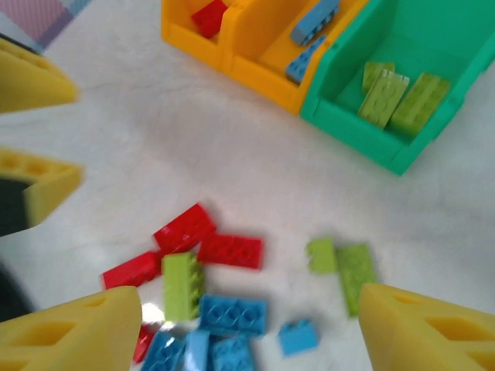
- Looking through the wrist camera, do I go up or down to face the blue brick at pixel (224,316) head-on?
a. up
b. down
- b
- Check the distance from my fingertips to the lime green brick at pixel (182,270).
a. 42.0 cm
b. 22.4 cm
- b
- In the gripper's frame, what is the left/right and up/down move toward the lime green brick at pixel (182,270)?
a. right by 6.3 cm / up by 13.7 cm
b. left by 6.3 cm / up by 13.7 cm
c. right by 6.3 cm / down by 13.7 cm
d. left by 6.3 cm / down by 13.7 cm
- d
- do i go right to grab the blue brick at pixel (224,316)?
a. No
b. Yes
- a
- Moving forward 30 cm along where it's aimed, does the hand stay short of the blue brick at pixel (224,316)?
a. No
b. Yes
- a
